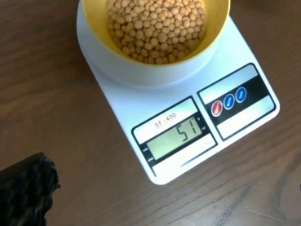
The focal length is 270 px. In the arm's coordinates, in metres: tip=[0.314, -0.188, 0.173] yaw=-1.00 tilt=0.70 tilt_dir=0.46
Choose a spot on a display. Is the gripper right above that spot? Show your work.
Display: pixel (175, 135)
Where the gripper would land: (163, 155)
Offset right in the picture ≈ 0.011 m
Offset up in the picture ≈ 0.018 m
Picture right, in the arm's axes = (cos(yaw), sin(yaw)) = (cos(-1.00), sin(-1.00)) = (0.540, -0.841)
Picture up, in the arm's axes = (-sin(yaw), cos(yaw)) = (0.841, 0.540)
Move = offset right × picture right + offset up × picture up = 0.011 × (0.540, -0.841) + 0.018 × (0.841, 0.540) = (0.021, 0.000) m
Goal = tip + move = (0.314, -0.188) + (0.021, 0.000) = (0.335, -0.188) m
Distance to move = √(0.021² + 0.000²) = 0.021 m
Lined up (within 0.02 m)? 0.021 ≥ 0.02, so no
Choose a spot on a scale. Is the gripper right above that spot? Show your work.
Scale: pixel (114, 99)
Where the gripper would land: (163, 155)
Offset right in the picture ≈ -0.047 m
Offset up in the picture ≈ 0.051 m
Picture right, in the arm's axes = (cos(yaw), sin(yaw)) = (cos(-1.00), sin(-1.00)) = (0.540, -0.841)
Picture up, in the arm's axes = (-sin(yaw), cos(yaw)) = (0.841, 0.540)
Move = offset right × picture right + offset up × picture up = -0.047 × (0.540, -0.841) + 0.051 × (0.841, 0.540) = (0.018, 0.067) m
Goal = tip + move = (0.314, -0.188) + (0.018, 0.067) = (0.332, -0.121) m
Distance to move = √(0.018² + 0.067²) = 0.069 m
Lined up (within 0.02 m)? 0.069 ≥ 0.02, so no
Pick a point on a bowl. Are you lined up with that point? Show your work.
Bowl: pixel (219, 10)
Where the gripper would land: (163, 155)
Offset right in the picture ≈ 0.043 m
Offset up in the picture ≈ 0.123 m
Picture right, in the arm's axes = (cos(yaw), sin(yaw)) = (cos(-1.00), sin(-1.00)) = (0.540, -0.841)
Picture up, in the arm's axes = (-sin(yaw), cos(yaw)) = (0.841, 0.540)
Move = offset right × picture right + offset up × picture up = 0.043 × (0.540, -0.841) + 0.123 × (0.841, 0.540) = (0.127, 0.030) m
Goal = tip + move = (0.314, -0.188) + (0.127, 0.030) = (0.441, -0.158) m
Distance to move = √(0.127² + 0.030²) = 0.130 m
Lined up (within 0.02 m)? 0.130 ≥ 0.02, so no
